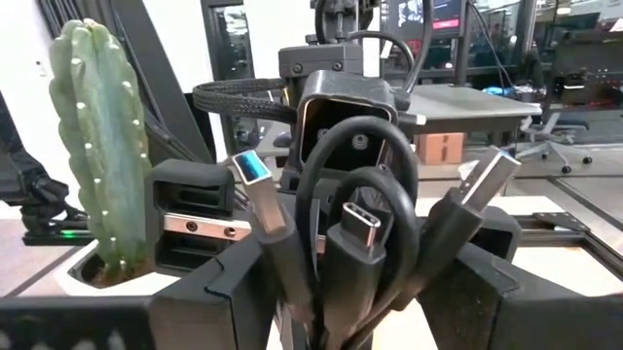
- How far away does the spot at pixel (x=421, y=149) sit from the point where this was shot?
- 301.7 cm
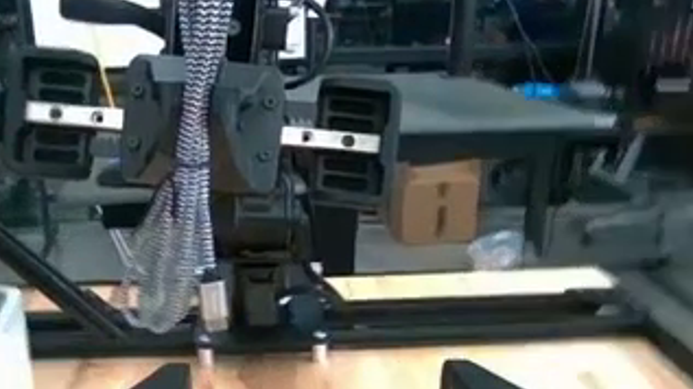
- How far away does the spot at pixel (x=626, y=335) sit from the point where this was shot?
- 70.7 cm
